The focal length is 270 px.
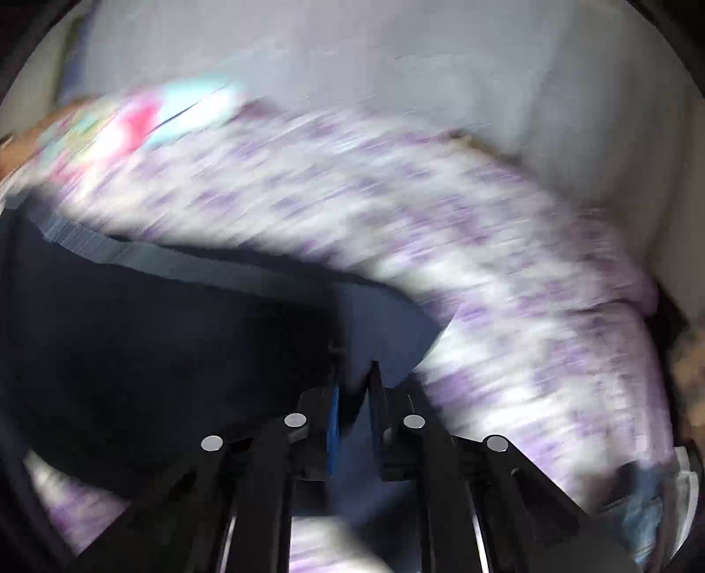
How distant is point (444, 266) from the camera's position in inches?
10.72

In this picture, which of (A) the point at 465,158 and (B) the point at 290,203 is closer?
(B) the point at 290,203

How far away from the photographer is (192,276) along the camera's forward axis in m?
0.173

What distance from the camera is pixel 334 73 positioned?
1.230 feet

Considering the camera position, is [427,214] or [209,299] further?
[427,214]

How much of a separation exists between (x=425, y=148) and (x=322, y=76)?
0.850 ft

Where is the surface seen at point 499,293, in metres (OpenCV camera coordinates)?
(0.159, -0.008, 0.270)

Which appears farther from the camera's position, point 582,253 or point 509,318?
point 582,253

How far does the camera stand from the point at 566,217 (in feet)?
1.168

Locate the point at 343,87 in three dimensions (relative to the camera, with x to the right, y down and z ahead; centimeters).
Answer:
(-2.1, -39.0, 38.6)

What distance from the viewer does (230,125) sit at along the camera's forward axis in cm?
42.9

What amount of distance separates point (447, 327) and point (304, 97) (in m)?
0.504

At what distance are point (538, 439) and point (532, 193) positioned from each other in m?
0.386

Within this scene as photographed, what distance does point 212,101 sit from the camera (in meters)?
0.390

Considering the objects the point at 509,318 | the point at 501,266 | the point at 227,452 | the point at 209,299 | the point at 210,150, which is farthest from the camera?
the point at 210,150

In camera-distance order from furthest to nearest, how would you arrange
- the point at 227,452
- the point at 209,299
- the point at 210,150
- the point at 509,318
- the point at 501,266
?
1. the point at 210,150
2. the point at 501,266
3. the point at 509,318
4. the point at 209,299
5. the point at 227,452

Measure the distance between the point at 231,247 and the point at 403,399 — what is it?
0.639 feet

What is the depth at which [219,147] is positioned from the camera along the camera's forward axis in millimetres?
369

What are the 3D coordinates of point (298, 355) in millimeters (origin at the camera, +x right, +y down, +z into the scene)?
(-34, 33, 159)

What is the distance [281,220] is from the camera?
0.888 feet

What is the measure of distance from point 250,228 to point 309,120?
0.284 m

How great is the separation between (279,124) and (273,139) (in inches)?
2.03

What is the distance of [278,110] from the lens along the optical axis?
456 millimetres
